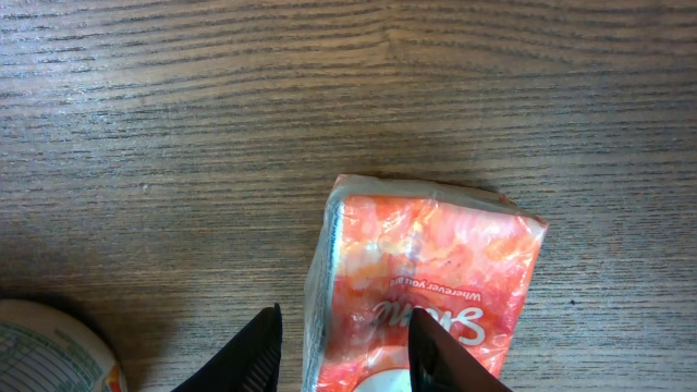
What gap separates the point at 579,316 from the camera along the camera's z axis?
120 mm

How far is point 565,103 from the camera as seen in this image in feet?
0.33

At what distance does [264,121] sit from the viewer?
0.10 meters

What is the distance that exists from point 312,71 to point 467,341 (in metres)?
0.08

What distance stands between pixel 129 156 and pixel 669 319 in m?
0.18

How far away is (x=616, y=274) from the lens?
117 mm

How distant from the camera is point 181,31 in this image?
95 millimetres

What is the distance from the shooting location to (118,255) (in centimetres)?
11.1

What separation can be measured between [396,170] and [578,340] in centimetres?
9.1

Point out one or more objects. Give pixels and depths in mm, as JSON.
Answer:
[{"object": "orange pack", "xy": [437, 261], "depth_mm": 88}, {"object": "table", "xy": [163, 130], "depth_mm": 102}]

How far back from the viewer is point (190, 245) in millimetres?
111

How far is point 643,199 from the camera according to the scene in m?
0.11

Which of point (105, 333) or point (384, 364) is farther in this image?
point (105, 333)

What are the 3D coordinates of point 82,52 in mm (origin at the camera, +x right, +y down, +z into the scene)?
(-72, -39, 96)

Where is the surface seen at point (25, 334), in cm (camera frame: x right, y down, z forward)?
(-9.1, 4.0, 9.9)

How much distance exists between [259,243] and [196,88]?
0.161 feet

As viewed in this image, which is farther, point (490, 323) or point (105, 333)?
point (105, 333)
